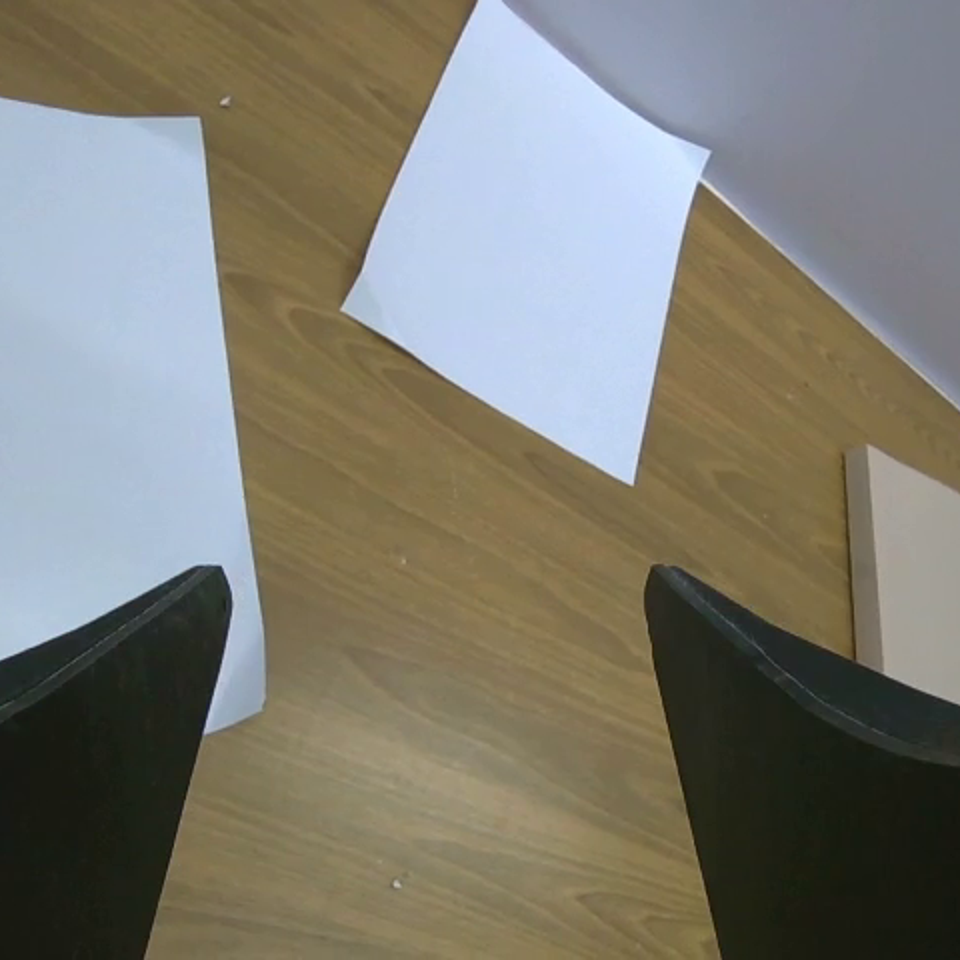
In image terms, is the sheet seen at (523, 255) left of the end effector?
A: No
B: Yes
A
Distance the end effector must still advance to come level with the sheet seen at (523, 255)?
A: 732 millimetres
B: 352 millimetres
B
